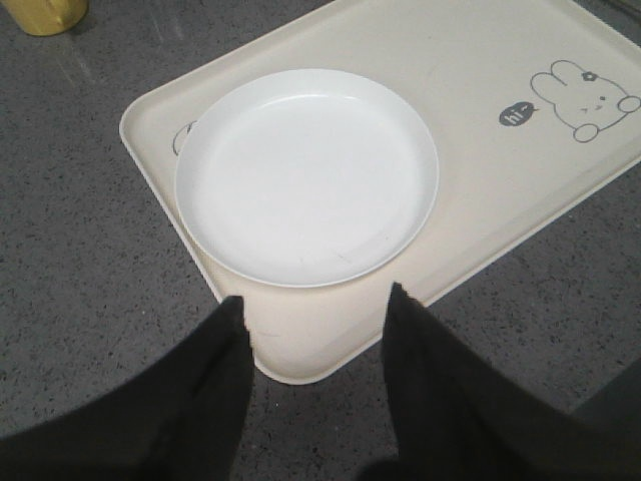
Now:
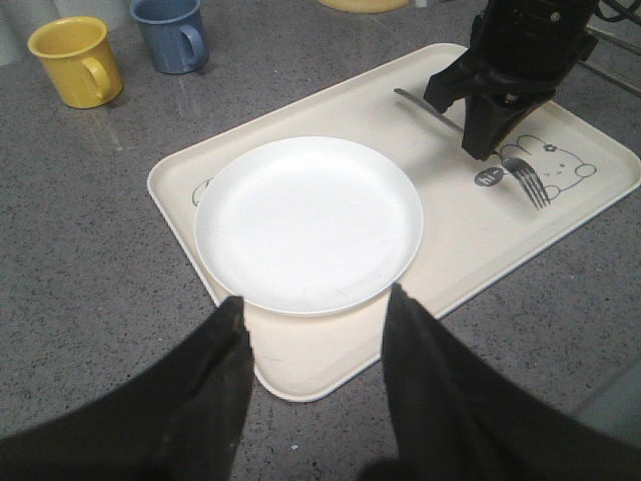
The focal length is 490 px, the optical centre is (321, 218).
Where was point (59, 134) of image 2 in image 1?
[19, 69]
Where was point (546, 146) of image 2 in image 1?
[585, 74]
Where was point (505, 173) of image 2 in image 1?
[535, 109]
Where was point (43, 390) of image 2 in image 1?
[19, 370]
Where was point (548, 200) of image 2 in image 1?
[584, 143]
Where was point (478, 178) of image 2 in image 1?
[503, 116]
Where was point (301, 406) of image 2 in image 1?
[301, 387]
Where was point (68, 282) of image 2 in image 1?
[39, 247]
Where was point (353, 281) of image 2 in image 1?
[357, 244]
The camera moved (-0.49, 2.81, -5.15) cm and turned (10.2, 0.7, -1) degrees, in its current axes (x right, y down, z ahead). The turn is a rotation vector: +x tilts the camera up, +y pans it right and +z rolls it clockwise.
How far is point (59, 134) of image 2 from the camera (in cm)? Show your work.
Same point in image 1: (19, 69)
Lens distortion: small
Corrected for the turn = (19, 69) rotated by (-10.2, -0.7, 1) degrees = (24, 155)
Disparity in x = 24 − 59 = -35 px
Pixels from centre = 24 − 321 = -297 px
Depth = (focal length × move right − pixels from centre × move ahead) / disparity = (490 × (-0.49) − (-297) × (-5.15)) / (-35) = (-240.1 − 1529.55) / (-35) = -1769.65 / (-35) = 50.6 cm
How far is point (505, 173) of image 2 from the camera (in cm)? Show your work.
Same point in image 1: (535, 109)
Lens distortion: small
Corrected for the turn = (535, 109) rotated by (-10.2, -0.7, 1) degrees = (524, 202)
Disparity in y = 202 − 173 = 29 px
Pixels from centre = 202 − 218 = -16 px
Depth = (focal length × move down − pixels from centre × move ahead) / disparity = (490 × 2.81 − (-16) × (-5.15)) / 29 = (1376.9 − 82.4) / 29 = 1294.5 / 29 = 44.6 cm
